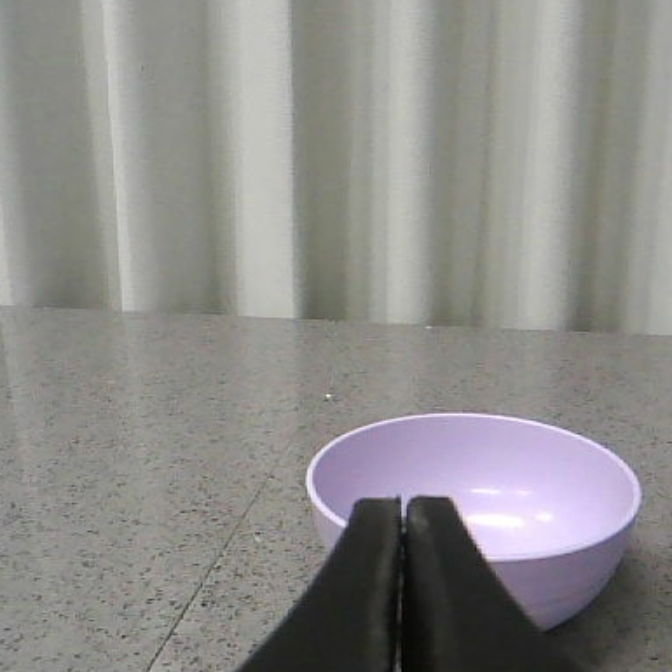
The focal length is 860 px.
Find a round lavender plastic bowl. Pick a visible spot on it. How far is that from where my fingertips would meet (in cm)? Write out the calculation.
Where the fingertips would meet: pixel (407, 559), depth ≈ 12.0 cm
Round lavender plastic bowl: pixel (548, 501), depth ≈ 38.8 cm
Ahead = object depth - fingertip depth = 38.8 - 12.0 = 26.8 cm
Right of the fingertips ≈ 6.4 cm
Down from the fingertips ≈ 4.1 cm
Total distance = √(ahead² + right² + down²) = √(26.8² + 6.4² + 4.1²) = 27.9 cm
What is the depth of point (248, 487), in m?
0.463
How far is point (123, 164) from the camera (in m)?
0.780
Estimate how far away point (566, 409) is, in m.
0.581
